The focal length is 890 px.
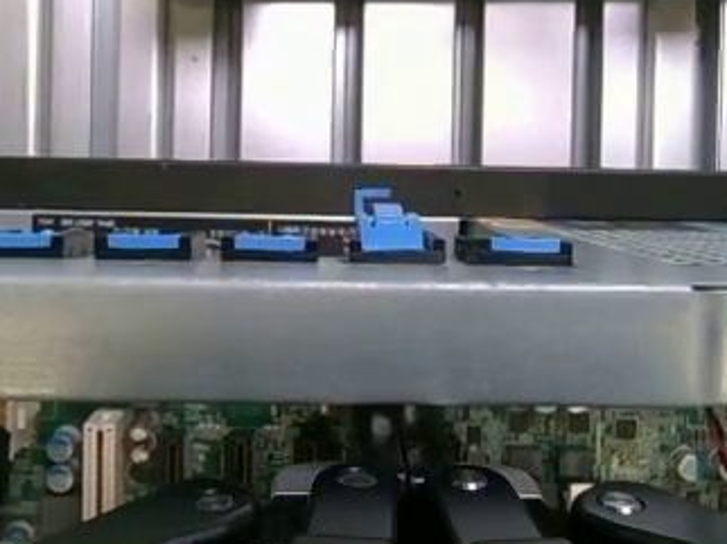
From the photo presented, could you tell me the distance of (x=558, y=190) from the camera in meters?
0.276

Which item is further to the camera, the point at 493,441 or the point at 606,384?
the point at 493,441

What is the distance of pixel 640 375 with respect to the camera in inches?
4.87

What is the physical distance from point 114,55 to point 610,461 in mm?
202

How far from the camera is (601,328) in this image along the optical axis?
123 millimetres

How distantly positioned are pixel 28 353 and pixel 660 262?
10.3cm

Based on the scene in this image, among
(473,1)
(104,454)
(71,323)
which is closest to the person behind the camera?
(71,323)

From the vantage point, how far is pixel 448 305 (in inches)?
4.74

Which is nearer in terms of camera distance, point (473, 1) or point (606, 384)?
point (606, 384)

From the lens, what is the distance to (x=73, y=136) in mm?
280

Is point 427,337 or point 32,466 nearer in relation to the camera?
point 427,337

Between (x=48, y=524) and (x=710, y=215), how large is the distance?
8.79 inches

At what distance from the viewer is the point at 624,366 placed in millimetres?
123

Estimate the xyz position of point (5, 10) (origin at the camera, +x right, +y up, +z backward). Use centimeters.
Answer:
(-11.5, 8.4, -27.4)

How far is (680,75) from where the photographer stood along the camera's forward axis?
0.294m

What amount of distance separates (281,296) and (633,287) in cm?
4.8

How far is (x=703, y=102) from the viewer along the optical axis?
295 millimetres

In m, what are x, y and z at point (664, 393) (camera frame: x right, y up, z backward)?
(0.041, -0.016, -0.124)

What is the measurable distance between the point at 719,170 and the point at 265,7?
0.523 feet

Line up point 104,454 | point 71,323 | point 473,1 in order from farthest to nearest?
point 473,1 > point 104,454 > point 71,323

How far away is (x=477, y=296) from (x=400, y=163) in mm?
172

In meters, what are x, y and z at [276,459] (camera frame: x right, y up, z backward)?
(-0.027, -0.057, -0.277)

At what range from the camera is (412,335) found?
120mm
